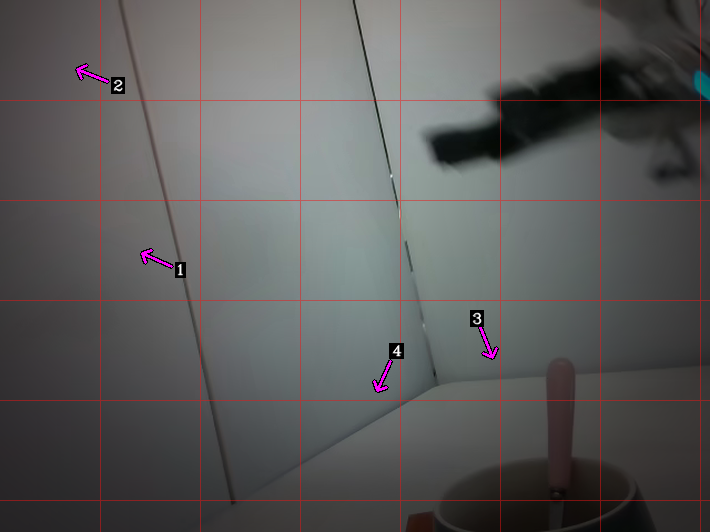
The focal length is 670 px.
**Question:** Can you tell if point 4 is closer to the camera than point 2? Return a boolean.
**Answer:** false

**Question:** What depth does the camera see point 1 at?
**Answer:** 59.1 cm

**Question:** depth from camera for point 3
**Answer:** 88.8 cm

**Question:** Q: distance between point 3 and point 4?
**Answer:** 16.6 cm

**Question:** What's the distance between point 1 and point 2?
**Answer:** 16.1 cm

